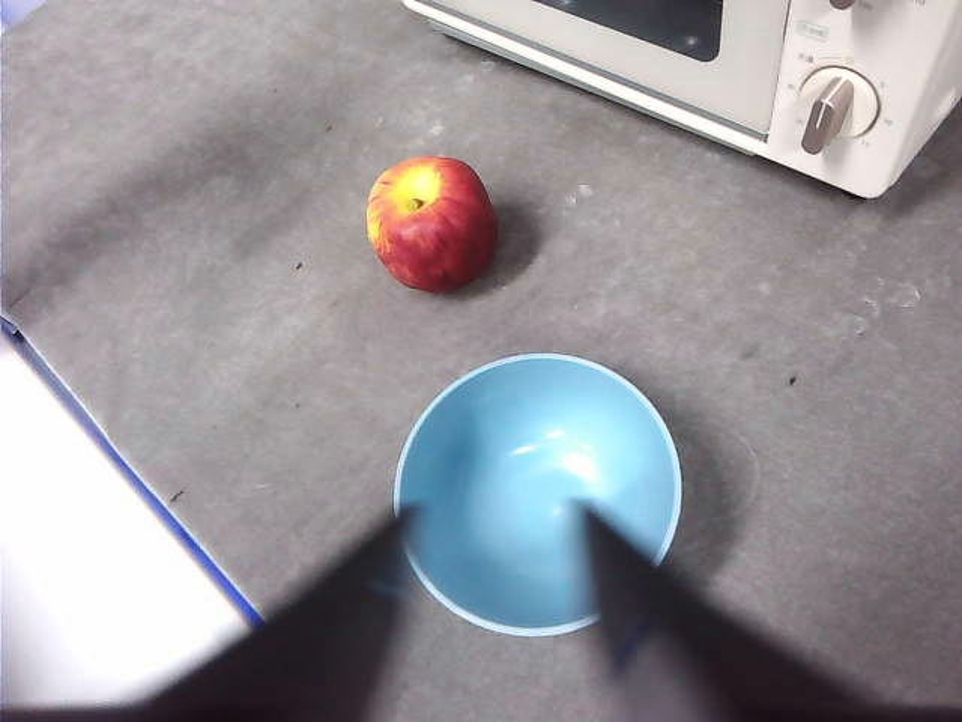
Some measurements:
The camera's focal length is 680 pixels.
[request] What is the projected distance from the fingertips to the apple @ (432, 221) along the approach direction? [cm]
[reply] 25.3 cm
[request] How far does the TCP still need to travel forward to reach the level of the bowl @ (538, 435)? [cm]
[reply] 19.8 cm
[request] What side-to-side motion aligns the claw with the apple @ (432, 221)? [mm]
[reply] left: 32 mm
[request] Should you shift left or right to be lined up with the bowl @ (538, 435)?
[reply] right
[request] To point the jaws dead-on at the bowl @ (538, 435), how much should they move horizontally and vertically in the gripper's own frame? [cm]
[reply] right: 2.2 cm, down: 8.7 cm
